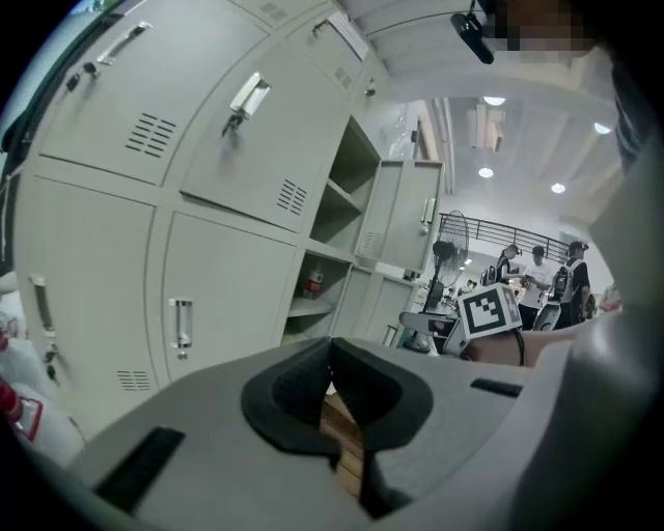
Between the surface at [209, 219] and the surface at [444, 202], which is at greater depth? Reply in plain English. The surface at [444, 202] is the farther one.
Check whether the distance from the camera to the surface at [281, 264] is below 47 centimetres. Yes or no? yes
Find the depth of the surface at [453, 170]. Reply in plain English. The depth is 395.7 centimetres.
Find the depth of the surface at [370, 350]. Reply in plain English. 8.7 centimetres or so.
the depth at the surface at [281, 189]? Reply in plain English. 30.6 centimetres from the camera.
